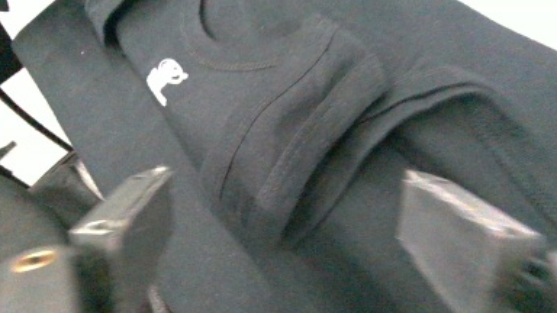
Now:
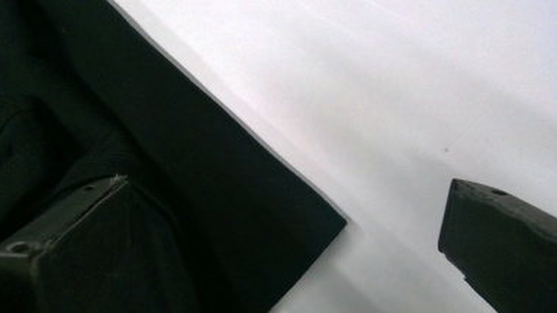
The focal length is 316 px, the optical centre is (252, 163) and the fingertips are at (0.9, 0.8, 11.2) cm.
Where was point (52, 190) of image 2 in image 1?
[384, 105]
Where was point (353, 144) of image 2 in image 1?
out of view
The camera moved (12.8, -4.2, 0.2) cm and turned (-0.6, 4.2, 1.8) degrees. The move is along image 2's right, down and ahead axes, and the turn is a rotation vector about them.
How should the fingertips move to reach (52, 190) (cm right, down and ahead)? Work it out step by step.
In image 1: (384, 105)
Lens distortion: small
Without the rotation = (384, 105) rotated by (0.6, -4.2, -1.8) degrees = (356, 100)
Parallax in x = 356 − 52 = 304 px
Pixels from centre = 356 − 252 = 104 px
Depth = (focal length × move right − pixels from centre × move ahead) ÷ parallax = (316 × 12.8 − 104 × 0.2) ÷ 304 = (4044.8 − 20.8) ÷ 304 = 4024 ÷ 304 = 13.2 cm
Right of the camera = (x − centre x) × depth ÷ focal length = (52 − 252) × 13.2 ÷ 316 = -8.4 cm
Down from the camera = (y − centre y) × depth ÷ focal length = (190 − 163) × 13.2 ÷ 316 = 1.1 cm
Offset = (right, down, depth) − fingertips = (-8.4, 1.1, 13.2) − (0.9, 0.8, 11.2) = (-9.3, 0.3, 2.0) cm
Between the fingers? no
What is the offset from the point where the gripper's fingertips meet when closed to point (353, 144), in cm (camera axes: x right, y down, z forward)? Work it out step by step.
In image 1: out of view, so can't triangulate
Depth ≈ 13.8 cm
Right of the camera = (x − centre x) × depth ÷ focal length = (353 − 252) × 13.8 ÷ 316 = 4.4 cm
Down from the camera = (y − centre y) × depth ÷ focal length = (144 − 163) × 13.8 ÷ 316 = -0.8 cm
Offset = (right, down, depth) − fingertips = (4.4, -0.8, 13.8) − (0.9, 0.8, 11.2) = (3.5, -1.6, 2.6) cm
Between the fingers? no
